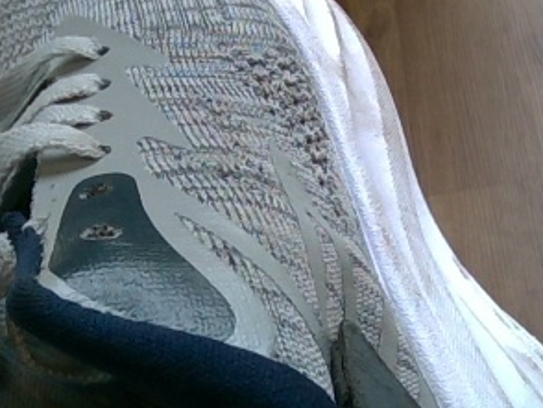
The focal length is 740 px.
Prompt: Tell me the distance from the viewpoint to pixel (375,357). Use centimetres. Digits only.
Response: 8.6

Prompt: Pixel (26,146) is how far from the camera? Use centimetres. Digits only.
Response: 12.2

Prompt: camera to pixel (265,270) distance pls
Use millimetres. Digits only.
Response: 98

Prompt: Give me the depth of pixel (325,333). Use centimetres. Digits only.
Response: 9.5

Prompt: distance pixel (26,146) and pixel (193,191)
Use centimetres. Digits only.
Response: 3.2

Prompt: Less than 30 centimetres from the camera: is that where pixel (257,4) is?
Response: yes

